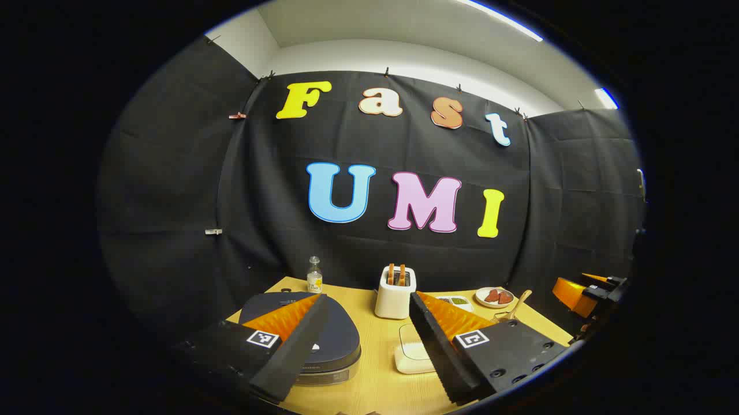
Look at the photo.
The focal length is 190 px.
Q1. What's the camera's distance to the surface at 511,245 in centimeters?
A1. 80.2 cm

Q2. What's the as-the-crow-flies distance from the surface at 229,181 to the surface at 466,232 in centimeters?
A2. 128.7 cm

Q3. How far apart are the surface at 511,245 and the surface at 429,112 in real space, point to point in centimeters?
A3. 95.9 cm

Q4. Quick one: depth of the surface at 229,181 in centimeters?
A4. 78.6 cm

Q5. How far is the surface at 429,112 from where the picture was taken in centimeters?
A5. 82.8 cm

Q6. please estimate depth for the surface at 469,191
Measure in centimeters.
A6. 82.5 cm

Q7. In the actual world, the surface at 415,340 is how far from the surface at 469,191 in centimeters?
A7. 78.6 cm

